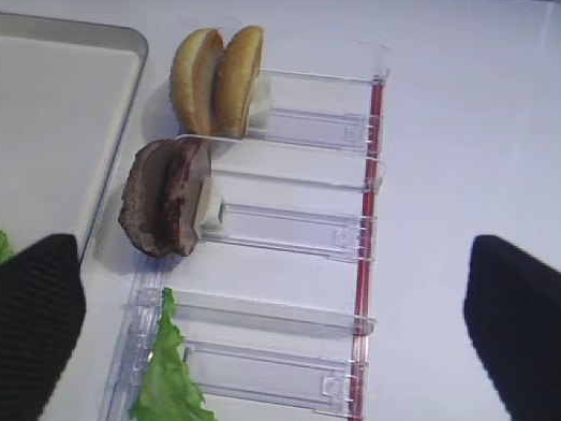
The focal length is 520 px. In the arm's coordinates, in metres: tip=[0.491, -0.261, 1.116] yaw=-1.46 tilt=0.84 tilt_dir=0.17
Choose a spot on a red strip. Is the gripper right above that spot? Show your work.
Red strip: pixel (359, 348)
Where the gripper would land: (299, 367)
Error right in the image: about 0.047 m
Error up in the image: about 0.014 m
Image right, in the arm's axes = (cos(yaw), sin(yaw)) = (cos(-1.46), sin(-1.46)) = (0.111, -0.994)
Image up, in the arm's axes = (-sin(yaw), cos(yaw)) = (0.994, 0.111)
Move = error right * image right + error up * image up = 0.047 * (0.111, -0.994) + 0.014 * (0.994, 0.111) = (0.019, -0.045) m
Goal = tip + move = (0.491, -0.261) + (0.019, -0.045) = (0.510, -0.306) m
Distance to move = sqrt(0.019^2 + (-0.045)^2) = 0.049 m
Lined up (within 0.02 m)? 0.049 >= 0.02, so no
